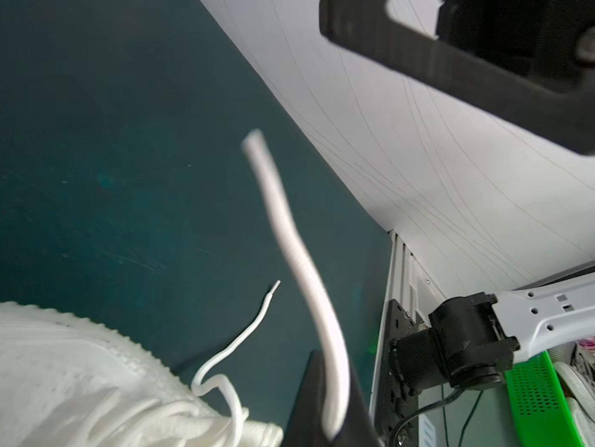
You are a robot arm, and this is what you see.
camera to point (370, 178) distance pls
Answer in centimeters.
Depth: 61.1 cm.

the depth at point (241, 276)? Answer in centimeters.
Approximately 28.6 cm.

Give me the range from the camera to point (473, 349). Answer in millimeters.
Looks like 293 mm.

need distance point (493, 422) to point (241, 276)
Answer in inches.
They're about 22.9 in apart.

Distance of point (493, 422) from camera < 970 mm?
Yes

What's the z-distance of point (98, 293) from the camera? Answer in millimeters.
Its depth is about 203 mm.

